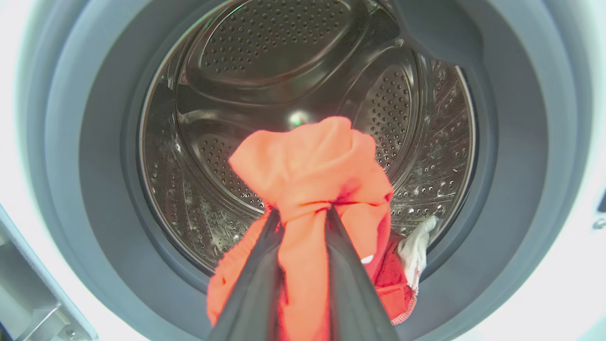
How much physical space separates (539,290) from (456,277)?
0.06 metres

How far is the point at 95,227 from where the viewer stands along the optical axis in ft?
0.48

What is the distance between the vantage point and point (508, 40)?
104mm

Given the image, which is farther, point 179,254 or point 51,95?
point 179,254

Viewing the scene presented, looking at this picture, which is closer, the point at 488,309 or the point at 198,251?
the point at 488,309

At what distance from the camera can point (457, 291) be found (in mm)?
193

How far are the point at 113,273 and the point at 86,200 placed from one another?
0.06 m

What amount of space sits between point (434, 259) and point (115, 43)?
0.29 meters

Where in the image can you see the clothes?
[307,156]

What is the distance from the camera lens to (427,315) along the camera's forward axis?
203 millimetres

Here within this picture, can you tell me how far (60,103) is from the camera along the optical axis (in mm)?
103

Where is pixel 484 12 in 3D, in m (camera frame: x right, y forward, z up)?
(0.083, 0.100, 0.078)

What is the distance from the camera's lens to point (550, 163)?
0.13 m

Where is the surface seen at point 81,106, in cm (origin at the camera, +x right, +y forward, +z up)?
(-11.4, 11.3, 3.9)

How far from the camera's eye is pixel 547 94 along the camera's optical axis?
109 millimetres

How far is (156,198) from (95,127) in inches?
4.64

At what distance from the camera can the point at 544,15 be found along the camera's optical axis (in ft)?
0.30

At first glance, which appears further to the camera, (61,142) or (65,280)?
(65,280)
